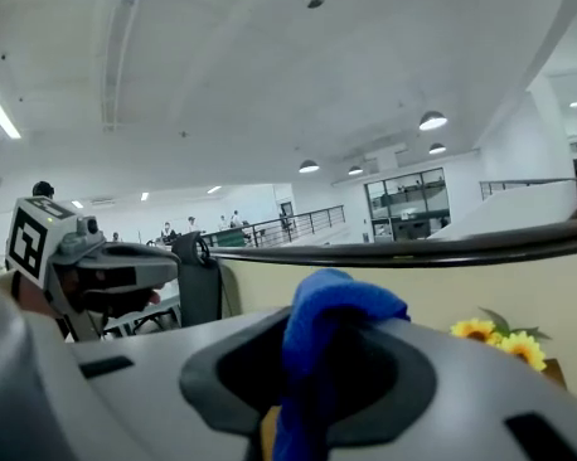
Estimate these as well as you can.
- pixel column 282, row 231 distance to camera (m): 6.26
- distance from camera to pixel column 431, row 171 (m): 4.99
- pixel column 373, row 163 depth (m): 5.72
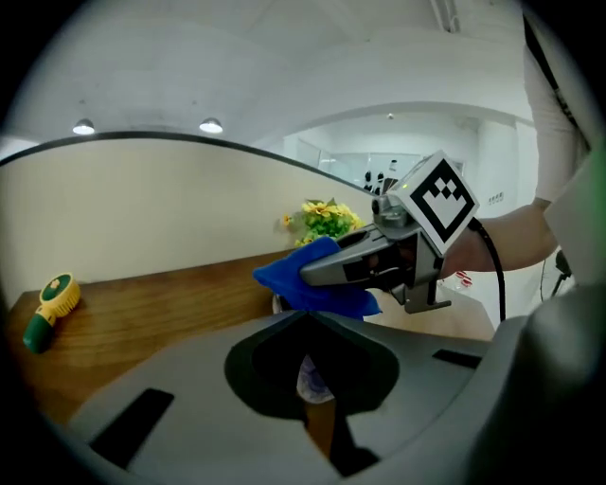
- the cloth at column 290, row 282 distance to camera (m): 0.17
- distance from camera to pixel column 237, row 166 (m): 0.28
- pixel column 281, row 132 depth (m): 2.46
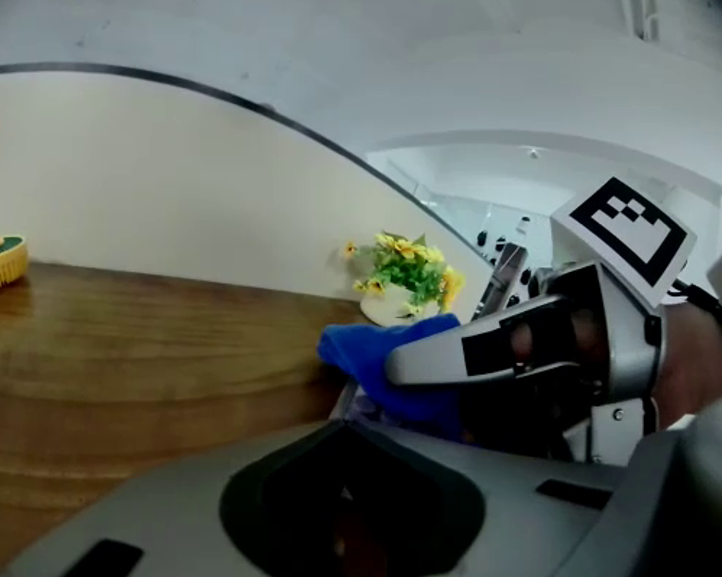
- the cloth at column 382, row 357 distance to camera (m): 0.14
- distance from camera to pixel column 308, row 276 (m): 0.40
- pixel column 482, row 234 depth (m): 3.35
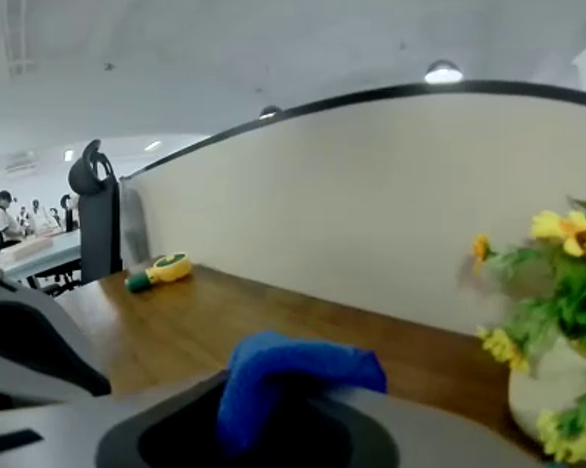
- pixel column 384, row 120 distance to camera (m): 0.23
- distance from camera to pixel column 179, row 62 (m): 3.13
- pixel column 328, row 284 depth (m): 0.31
